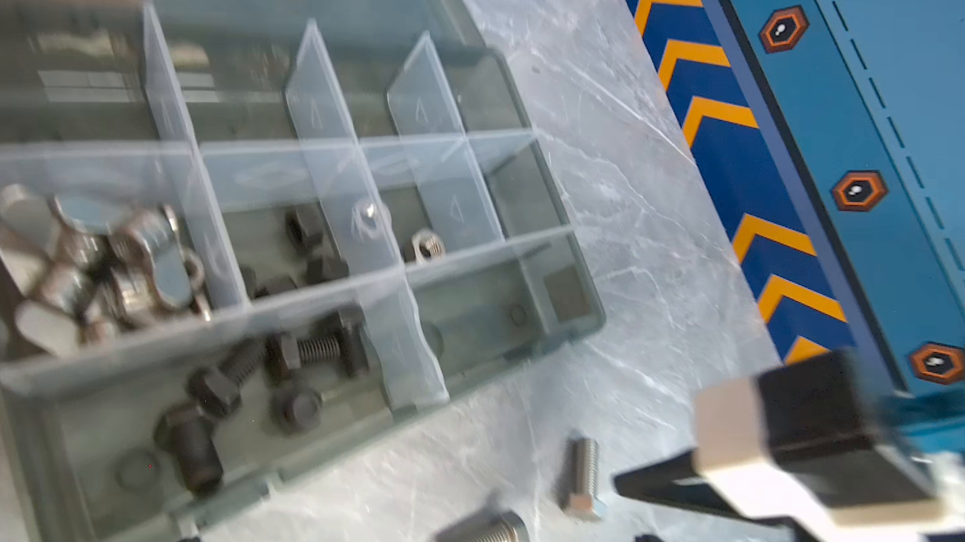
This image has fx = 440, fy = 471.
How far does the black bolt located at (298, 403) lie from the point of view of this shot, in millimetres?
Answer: 208 millimetres.
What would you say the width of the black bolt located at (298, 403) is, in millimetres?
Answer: 23 millimetres.
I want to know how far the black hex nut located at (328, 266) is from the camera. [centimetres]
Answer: 22.8 centimetres.
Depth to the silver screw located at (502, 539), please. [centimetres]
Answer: 24.7 centimetres.
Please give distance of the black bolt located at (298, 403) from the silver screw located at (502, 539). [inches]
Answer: 5.4 inches.
